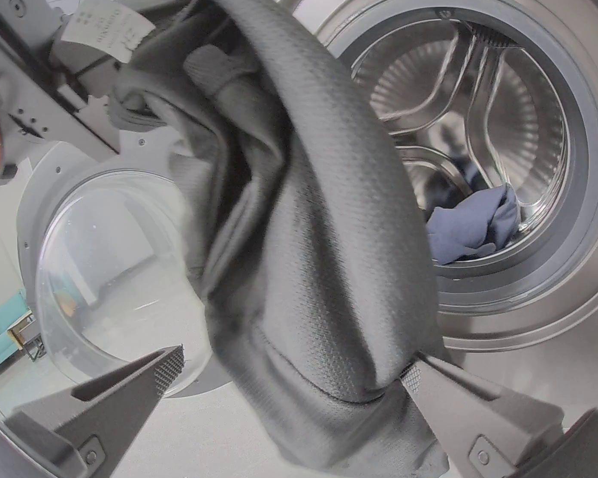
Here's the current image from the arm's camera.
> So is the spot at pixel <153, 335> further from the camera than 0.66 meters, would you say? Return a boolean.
False
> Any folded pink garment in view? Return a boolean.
False
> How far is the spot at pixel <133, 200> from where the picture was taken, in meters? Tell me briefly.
0.230 meters from the camera.
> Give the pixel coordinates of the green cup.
No green cup in view, so I can't say.
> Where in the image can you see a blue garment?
<470, 225>
